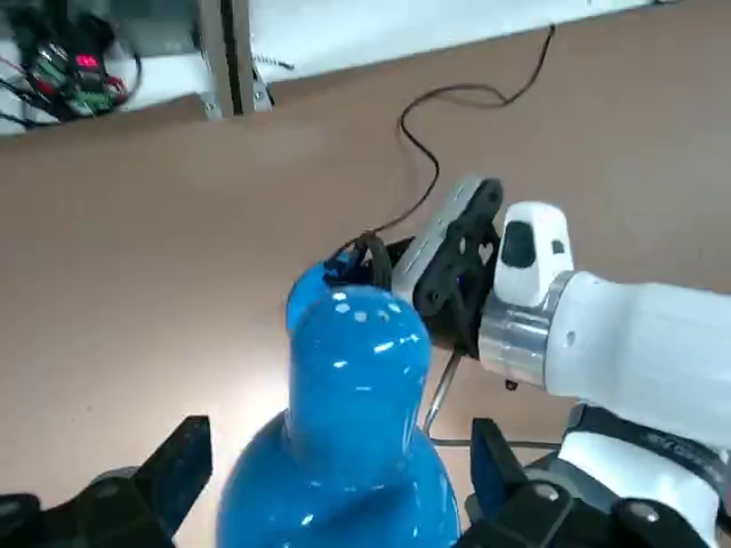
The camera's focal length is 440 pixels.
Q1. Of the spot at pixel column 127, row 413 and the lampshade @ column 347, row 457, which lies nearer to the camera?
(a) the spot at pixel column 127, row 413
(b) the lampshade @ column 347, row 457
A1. b

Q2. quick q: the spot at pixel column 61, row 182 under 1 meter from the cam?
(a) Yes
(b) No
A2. a

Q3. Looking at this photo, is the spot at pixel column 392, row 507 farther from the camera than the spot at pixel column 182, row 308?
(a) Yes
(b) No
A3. b

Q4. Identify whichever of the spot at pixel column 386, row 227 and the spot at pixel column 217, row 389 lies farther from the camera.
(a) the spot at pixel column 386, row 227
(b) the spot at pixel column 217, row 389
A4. a

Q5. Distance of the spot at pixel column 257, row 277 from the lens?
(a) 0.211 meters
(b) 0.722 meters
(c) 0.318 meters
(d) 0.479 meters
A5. d

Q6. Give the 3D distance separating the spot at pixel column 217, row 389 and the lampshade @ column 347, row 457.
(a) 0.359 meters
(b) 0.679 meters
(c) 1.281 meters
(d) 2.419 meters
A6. a

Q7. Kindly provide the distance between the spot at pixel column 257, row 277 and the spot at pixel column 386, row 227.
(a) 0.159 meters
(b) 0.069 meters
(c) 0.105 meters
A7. a

